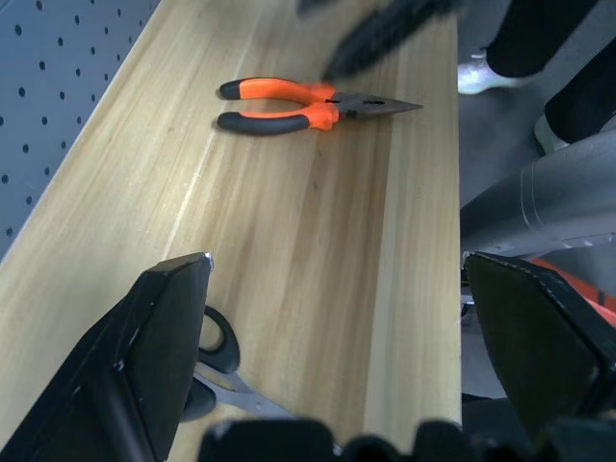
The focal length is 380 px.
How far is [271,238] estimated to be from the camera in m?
0.250

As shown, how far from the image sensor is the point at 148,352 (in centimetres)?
6.6

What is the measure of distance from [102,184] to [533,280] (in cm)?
26.6

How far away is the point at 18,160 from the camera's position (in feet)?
0.759

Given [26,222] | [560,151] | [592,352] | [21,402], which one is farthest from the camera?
[560,151]

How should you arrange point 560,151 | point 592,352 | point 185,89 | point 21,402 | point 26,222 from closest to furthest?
point 592,352
point 21,402
point 26,222
point 185,89
point 560,151

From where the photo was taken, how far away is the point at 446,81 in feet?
1.078

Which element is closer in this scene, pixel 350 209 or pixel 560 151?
pixel 350 209

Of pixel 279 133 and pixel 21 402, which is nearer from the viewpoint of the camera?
pixel 21 402

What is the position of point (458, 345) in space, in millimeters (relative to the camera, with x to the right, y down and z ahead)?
(92, 67, 227)

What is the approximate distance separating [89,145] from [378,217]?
21.6 centimetres

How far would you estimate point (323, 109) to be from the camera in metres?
0.285

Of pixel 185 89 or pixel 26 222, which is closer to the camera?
pixel 26 222

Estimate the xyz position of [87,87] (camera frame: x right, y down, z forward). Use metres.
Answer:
(-0.163, -0.109, 0.277)

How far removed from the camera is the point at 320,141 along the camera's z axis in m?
0.288

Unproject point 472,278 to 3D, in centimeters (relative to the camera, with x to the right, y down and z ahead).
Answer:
(4.5, 1.2, 10.3)

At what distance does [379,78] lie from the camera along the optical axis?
324 mm

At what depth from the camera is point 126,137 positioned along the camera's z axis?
27.9cm

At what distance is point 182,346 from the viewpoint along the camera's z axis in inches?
3.19

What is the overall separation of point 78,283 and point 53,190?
2.98 inches

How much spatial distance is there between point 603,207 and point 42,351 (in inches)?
16.90

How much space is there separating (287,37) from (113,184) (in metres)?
0.202

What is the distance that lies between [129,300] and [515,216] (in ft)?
1.369
